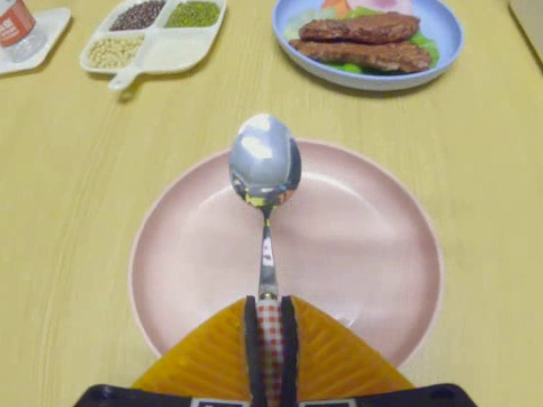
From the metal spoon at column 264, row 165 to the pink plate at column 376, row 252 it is 122 mm.
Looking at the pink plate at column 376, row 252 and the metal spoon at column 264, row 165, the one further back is the pink plate.
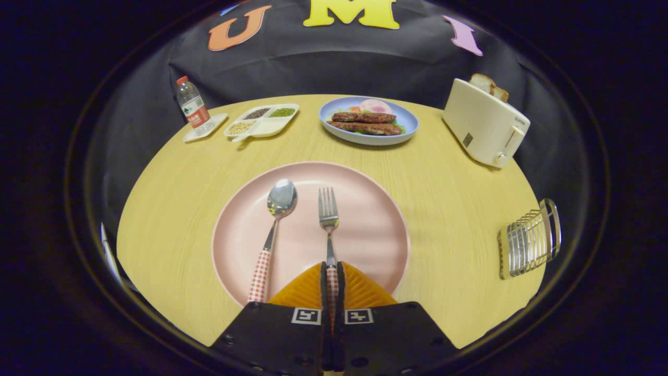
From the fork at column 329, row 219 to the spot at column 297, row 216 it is 37 mm.
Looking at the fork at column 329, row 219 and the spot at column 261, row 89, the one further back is the spot at column 261, row 89.
